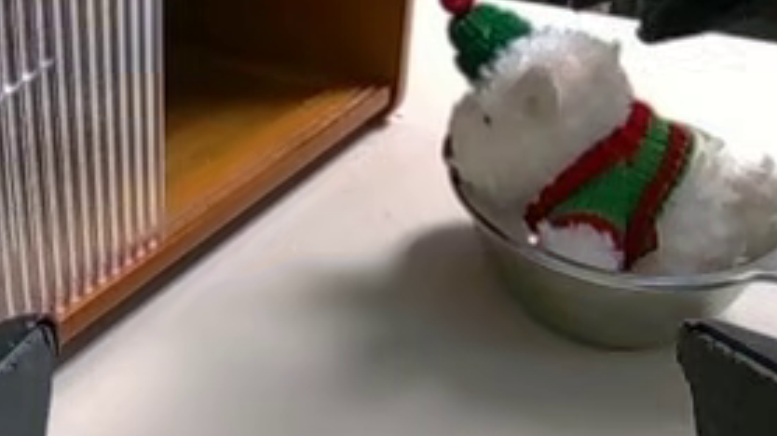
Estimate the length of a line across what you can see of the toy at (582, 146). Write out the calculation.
Real size ~ 12.1 cm
Edge pixels: (459, 60), (748, 262)
Size in pixels = sqrt((748 - 459)**2 + (262 - 60)**2) = 353 px
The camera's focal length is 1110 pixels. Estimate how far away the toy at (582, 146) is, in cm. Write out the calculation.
Distance from the camera = focal length * real size / size in pixels = 1110 * 12.1 / 353 = 38.0 cm
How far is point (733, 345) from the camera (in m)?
0.103
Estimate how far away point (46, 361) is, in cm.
10.8
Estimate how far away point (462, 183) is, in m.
0.393
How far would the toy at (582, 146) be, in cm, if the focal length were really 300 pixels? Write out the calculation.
Distance from the camera = focal length * real size / size in pixels = 300 * 12.1 / 353 = 10.3 cm
